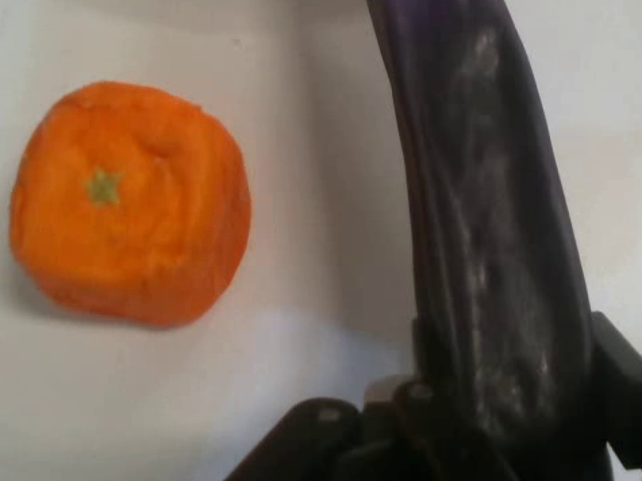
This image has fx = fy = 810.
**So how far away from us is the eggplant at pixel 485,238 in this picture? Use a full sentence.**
In camera coordinates, the eggplant at pixel 485,238 has a depth of 0.167 m.

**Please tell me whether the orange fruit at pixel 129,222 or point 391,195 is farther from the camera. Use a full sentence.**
Between point 391,195 and the orange fruit at pixel 129,222, the one that lies farther from the camera is point 391,195.

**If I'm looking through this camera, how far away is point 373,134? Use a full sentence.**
Point 373,134 is at a depth of 0.252 m.

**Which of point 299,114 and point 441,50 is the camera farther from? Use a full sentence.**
As for point 299,114 and point 441,50, the farther away is point 299,114.

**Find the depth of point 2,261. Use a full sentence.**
Seen from the camera, point 2,261 lies at a depth of 0.242 m.

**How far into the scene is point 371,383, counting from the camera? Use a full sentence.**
The depth of point 371,383 is 0.238 m.

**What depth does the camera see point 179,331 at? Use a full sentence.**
The camera sees point 179,331 at a depth of 0.240 m.

